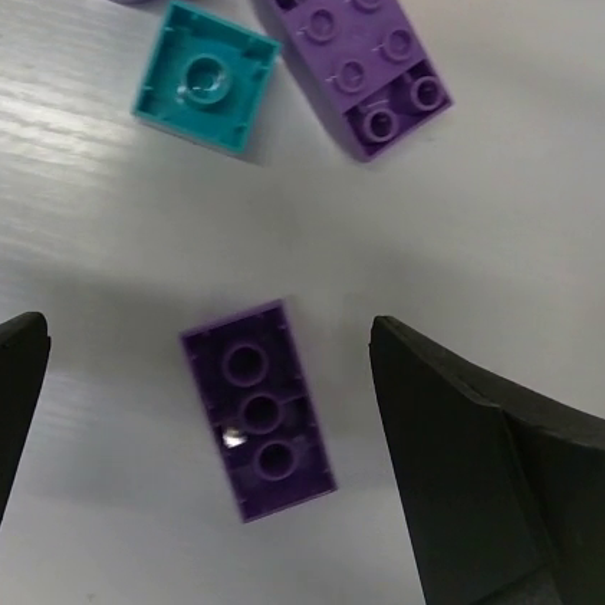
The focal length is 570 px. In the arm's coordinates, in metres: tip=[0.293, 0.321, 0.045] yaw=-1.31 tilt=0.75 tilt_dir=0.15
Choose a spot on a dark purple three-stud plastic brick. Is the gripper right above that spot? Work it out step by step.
Dark purple three-stud plastic brick: pixel (259, 411)
Spot straight below the gripper: (200, 303)
Error right in the picture ≈ 0.017 m
Error up in the picture ≈ -0.029 m
Picture right, in the arm's axes = (cos(yaw), sin(yaw)) = (cos(-1.31), sin(-1.31)) = (0.258, -0.966)
Picture up, in the arm's axes = (-sin(yaw), cos(yaw)) = (0.966, 0.258)
Move = error right · picture right + error up · picture up = 0.017 · (0.258, -0.966) + (-0.029) · (0.966, 0.258) = (-0.024, -0.024) m
Goal = tip + move = (0.293, 0.321) + (-0.024, -0.024) = (0.269, 0.297) m
Distance to move = √((-0.024)² + (-0.024)²) = 0.034 m
Lined up (within 0.02 m)? 0.034 ≥ 0.02, so no
